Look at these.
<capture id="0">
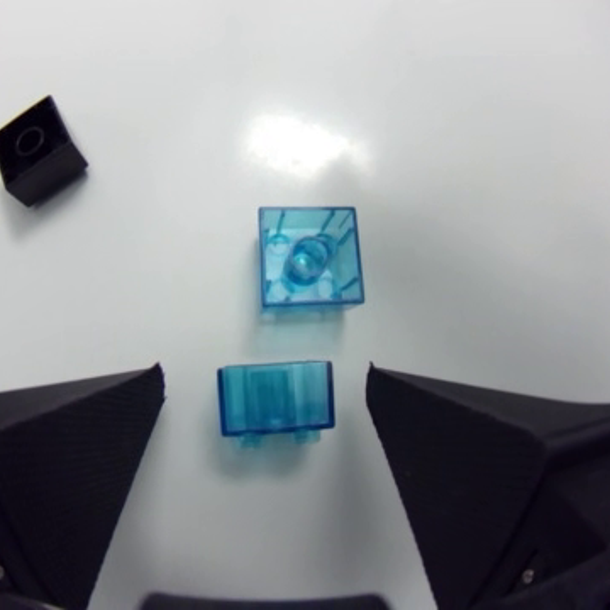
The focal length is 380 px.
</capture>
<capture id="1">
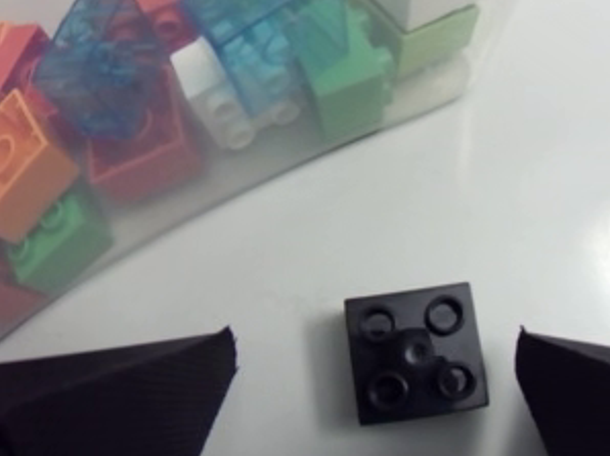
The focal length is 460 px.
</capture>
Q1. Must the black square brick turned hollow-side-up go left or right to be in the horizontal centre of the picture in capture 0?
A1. right

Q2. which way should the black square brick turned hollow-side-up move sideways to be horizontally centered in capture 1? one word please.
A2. left

